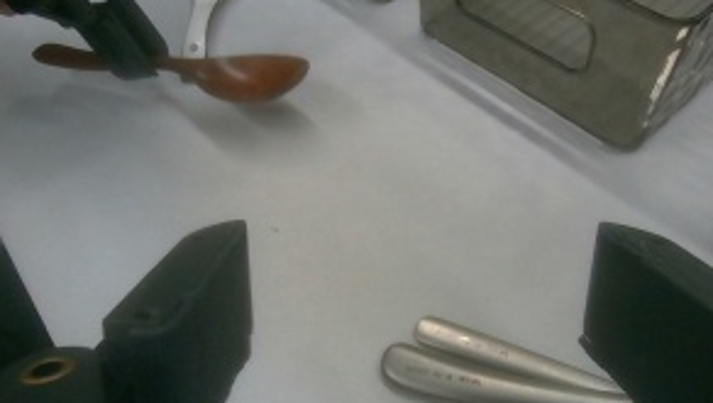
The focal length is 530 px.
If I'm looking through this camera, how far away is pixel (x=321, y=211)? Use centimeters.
26.2

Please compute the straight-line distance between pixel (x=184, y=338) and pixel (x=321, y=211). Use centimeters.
19.3

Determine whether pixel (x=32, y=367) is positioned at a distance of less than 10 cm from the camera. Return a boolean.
true

